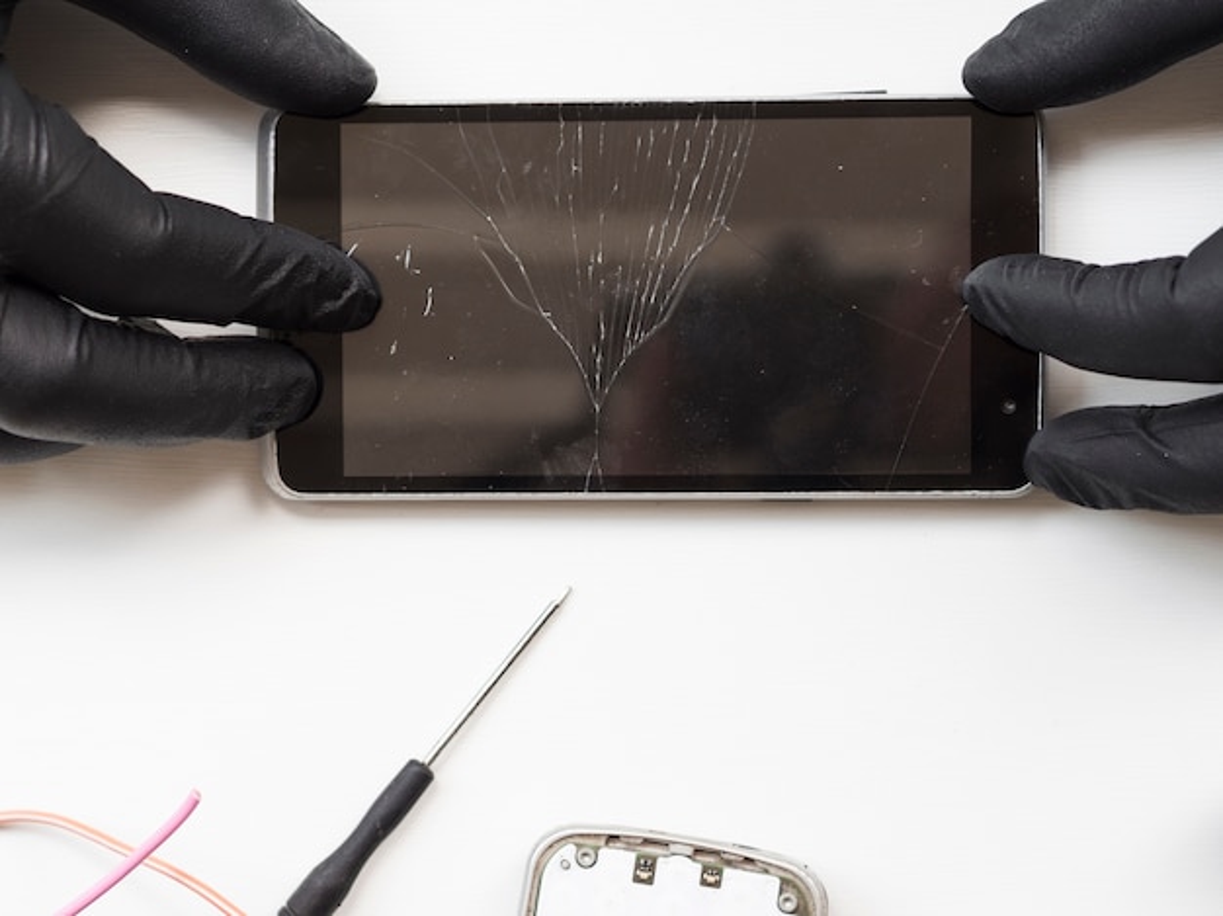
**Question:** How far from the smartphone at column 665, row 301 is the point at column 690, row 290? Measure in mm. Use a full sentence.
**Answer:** A straight line from the point at column 690, row 290 to the smartphone at column 665, row 301 would be 5mm long.

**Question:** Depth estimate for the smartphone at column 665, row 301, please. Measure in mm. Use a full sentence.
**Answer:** The estimated depth of the smartphone at column 665, row 301 from the camera is 323mm.

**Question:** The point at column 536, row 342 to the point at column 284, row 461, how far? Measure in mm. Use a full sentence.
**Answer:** From the point at column 536, row 342 to the point at column 284, row 461 it is 53mm.

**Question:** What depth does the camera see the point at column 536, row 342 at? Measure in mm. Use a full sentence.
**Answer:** The estimated depth of the point at column 536, row 342 from the camera is 324mm.

